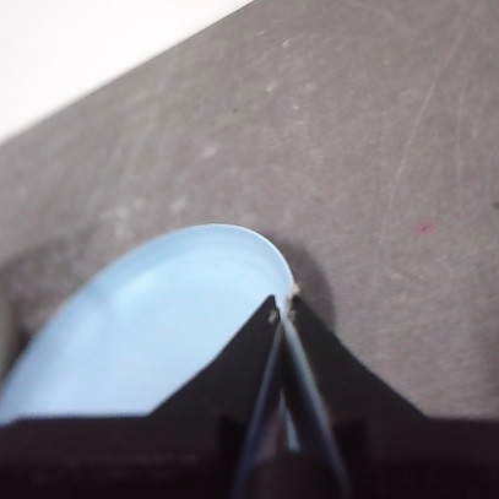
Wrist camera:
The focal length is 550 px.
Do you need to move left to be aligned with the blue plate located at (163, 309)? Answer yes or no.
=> yes
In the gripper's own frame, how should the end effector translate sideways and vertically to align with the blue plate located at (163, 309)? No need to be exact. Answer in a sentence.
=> It's 0.07 meters to the left and 0.11 meters down in the gripper's frame.
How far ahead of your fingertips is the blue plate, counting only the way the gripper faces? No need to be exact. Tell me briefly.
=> That'd be 0.18 meters.
